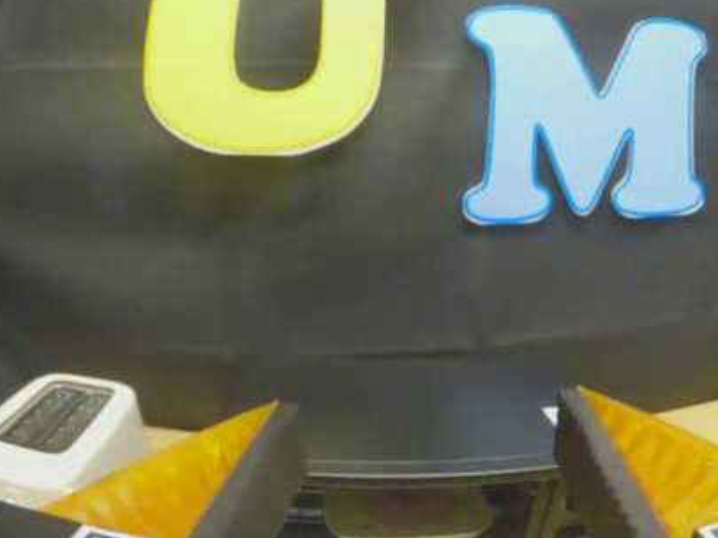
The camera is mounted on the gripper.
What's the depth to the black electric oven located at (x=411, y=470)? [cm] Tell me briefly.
Along the camera's viewing axis, the black electric oven located at (x=411, y=470) is 42.5 cm out.
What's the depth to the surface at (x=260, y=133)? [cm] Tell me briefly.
Along the camera's viewing axis, the surface at (x=260, y=133) is 66.8 cm out.
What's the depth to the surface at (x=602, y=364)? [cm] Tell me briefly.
Along the camera's viewing axis, the surface at (x=602, y=364) is 77.1 cm out.
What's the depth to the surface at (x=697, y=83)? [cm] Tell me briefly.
Along the camera's viewing axis, the surface at (x=697, y=83) is 66.4 cm out.
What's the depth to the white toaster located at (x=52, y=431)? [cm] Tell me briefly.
Along the camera's viewing axis, the white toaster located at (x=52, y=431) is 49.8 cm out.
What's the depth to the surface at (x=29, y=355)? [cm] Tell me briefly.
Along the camera's viewing axis, the surface at (x=29, y=355) is 75.0 cm out.
